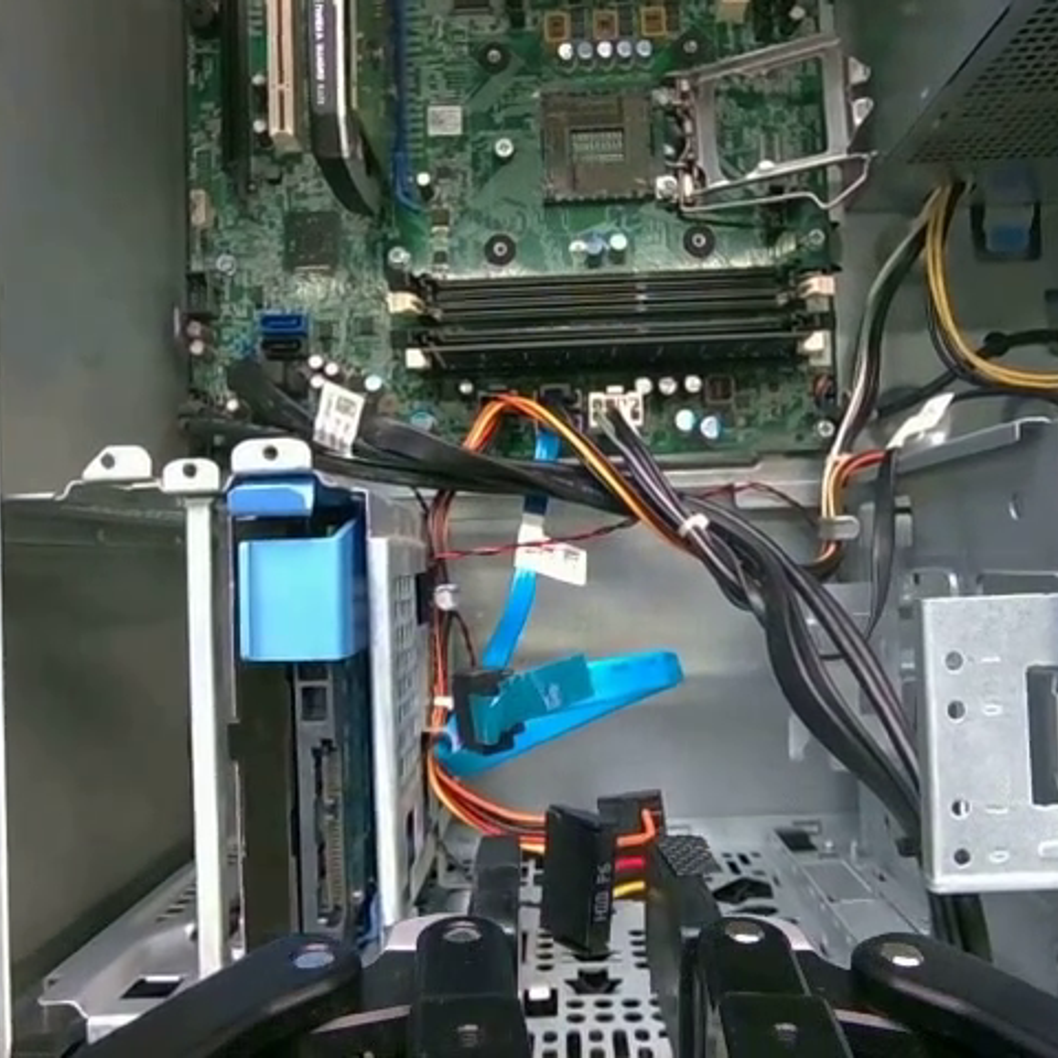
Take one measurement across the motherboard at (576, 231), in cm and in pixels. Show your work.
Actual size ≈ 24.3 cm
Edge pixels: (190, 231), (832, 231)
Size in pixels = 832 - 190 = 642 px
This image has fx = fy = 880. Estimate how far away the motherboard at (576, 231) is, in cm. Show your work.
Depth = focal length × actual size / size in pixels = 880 × 24.3 / 642 = 33.3 cm
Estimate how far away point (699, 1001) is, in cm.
11.2
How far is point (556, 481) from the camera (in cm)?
27.1
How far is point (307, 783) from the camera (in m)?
0.191
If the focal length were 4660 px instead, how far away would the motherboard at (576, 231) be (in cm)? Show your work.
Depth = focal length × actual size / size in pixels = 4660 × 24.3 / 642 = 176.4 cm
